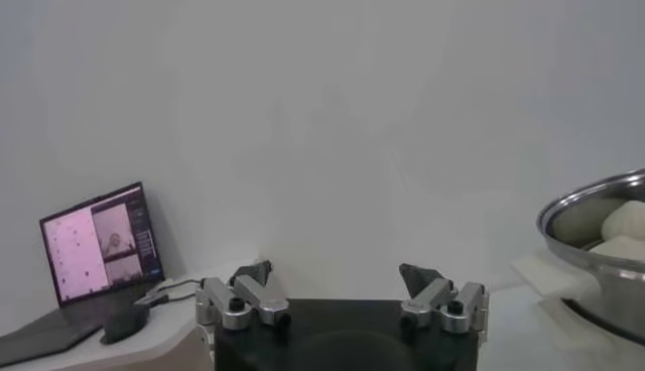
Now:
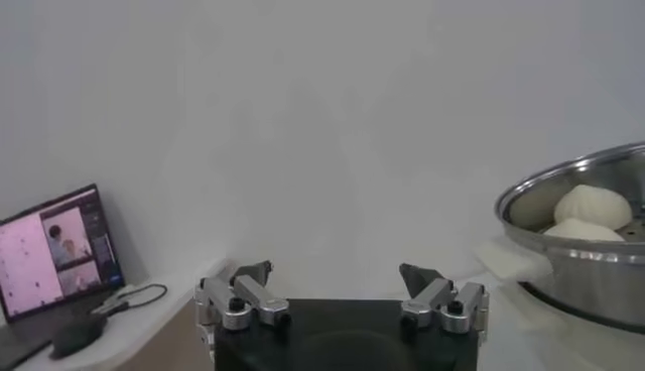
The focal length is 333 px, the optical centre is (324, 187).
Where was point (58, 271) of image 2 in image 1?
[105, 262]
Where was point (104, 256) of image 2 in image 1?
[146, 250]
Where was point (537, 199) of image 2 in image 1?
[583, 214]
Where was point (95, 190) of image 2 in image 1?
[140, 187]
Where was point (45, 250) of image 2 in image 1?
[95, 242]
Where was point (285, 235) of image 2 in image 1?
[318, 238]
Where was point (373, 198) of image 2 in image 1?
[406, 205]
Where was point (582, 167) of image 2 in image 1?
[633, 182]
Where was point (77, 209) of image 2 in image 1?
[123, 205]
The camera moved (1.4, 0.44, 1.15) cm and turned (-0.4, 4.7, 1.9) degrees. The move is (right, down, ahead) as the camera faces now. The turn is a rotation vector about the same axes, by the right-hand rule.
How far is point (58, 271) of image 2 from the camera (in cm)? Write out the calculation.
In image 1: (105, 262)
Lens distortion: small
Corrected for the turn = (105, 262) rotated by (0.4, -4.7, -1.9) degrees = (67, 272)
Parallax in x = 67 - 58 = 9 px, too small to triangulate
Depth ~ 80.3 cm
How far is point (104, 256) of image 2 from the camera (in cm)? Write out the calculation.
In image 1: (146, 250)
Lens distortion: small
Corrected for the turn = (146, 250) rotated by (0.4, -4.7, -1.9) degrees = (112, 257)
Parallax in x = 112 - 104 = 8 px, too small to triangulate
Depth ~ 77.7 cm
